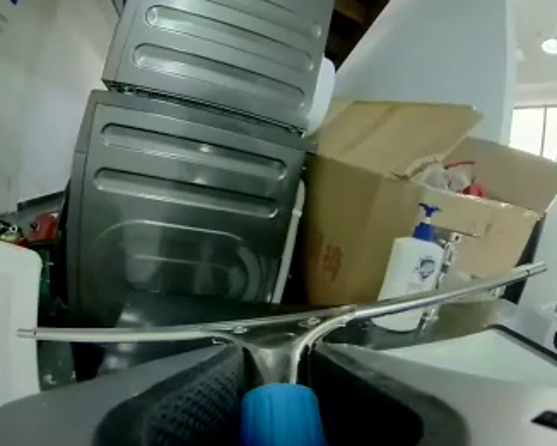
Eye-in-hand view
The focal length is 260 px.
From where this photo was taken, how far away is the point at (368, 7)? ~146.2 cm
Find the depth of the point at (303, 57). ~56.7 cm
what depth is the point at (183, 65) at ~48.3 cm
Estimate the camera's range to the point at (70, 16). ~181.4 cm
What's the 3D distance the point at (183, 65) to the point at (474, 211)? ~68.4 cm
